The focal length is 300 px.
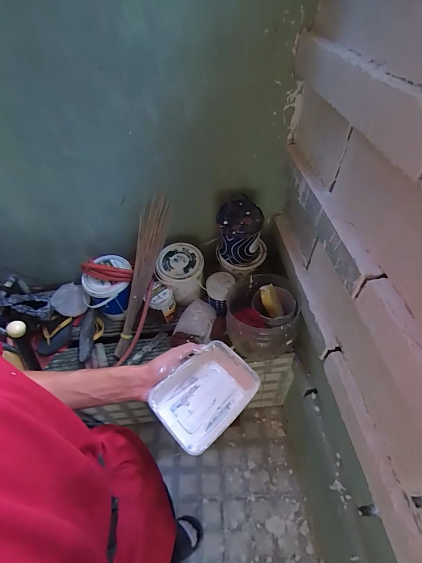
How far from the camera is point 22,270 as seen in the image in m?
1.171

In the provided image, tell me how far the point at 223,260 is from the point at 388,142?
0.656 metres

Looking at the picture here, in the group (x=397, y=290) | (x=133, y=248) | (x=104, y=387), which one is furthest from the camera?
(x=133, y=248)

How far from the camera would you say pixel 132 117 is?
2.681ft

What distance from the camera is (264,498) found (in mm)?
1208

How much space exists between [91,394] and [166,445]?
3.545 ft

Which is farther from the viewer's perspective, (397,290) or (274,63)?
(274,63)

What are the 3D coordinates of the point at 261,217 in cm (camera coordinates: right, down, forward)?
(16.5, -20.9, 95.8)

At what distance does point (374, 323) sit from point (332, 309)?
0.273 metres

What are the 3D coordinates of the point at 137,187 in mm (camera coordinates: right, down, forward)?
(-234, -299, 945)

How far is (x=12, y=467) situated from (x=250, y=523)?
127.4 cm

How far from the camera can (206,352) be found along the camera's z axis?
542mm

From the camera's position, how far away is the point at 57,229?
1078mm

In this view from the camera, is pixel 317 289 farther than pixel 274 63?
Yes

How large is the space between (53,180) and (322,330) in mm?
952

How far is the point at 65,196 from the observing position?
992 mm

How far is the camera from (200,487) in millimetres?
1243

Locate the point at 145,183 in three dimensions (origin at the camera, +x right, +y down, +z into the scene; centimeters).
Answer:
(-20.8, -31.0, 93.3)

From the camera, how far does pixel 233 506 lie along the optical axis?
1.202 meters

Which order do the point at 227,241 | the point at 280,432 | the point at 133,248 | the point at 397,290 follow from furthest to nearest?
the point at 280,432 > the point at 133,248 > the point at 227,241 > the point at 397,290

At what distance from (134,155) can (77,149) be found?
17.3 cm

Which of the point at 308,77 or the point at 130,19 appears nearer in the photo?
the point at 130,19

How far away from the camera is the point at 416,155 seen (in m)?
0.411
